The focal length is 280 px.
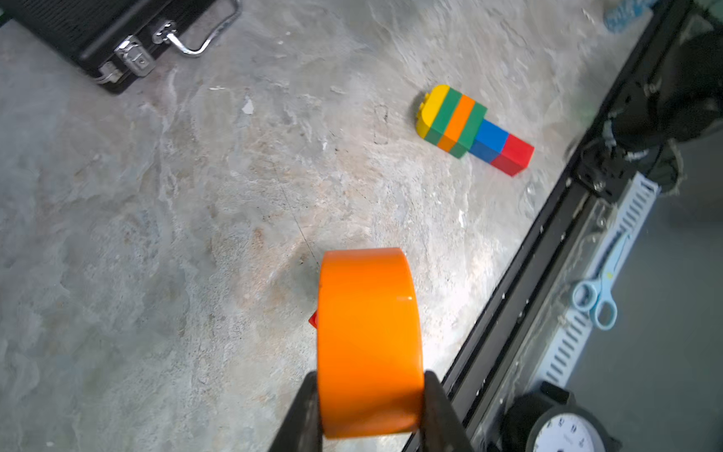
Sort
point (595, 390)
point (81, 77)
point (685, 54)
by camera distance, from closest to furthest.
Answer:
point (685, 54)
point (595, 390)
point (81, 77)

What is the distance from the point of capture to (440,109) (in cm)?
36.0

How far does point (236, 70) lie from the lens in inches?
15.17

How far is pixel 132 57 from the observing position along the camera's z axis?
34.6 centimetres

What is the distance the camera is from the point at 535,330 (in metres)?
0.35

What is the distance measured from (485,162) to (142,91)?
1.517 ft

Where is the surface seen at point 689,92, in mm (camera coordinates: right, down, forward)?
(341, -130, 277)

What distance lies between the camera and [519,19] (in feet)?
1.42

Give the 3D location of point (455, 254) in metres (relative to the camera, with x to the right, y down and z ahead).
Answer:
(0.122, 0.035, 0.361)

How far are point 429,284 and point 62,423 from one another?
418mm

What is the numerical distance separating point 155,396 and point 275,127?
320 millimetres

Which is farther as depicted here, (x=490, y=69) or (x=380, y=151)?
(x=490, y=69)

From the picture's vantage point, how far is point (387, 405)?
0.08 meters

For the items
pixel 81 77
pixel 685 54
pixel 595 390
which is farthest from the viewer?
pixel 81 77

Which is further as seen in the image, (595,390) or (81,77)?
(81,77)

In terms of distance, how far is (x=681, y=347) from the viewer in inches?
13.96

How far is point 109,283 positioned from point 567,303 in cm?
55.4

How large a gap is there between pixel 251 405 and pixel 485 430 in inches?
10.63

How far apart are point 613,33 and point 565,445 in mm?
566

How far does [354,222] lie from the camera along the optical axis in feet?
1.18

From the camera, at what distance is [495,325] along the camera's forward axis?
1.138 feet

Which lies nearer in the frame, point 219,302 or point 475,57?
point 219,302

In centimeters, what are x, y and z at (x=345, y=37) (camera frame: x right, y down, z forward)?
(-2.2, -25.5, 40.5)
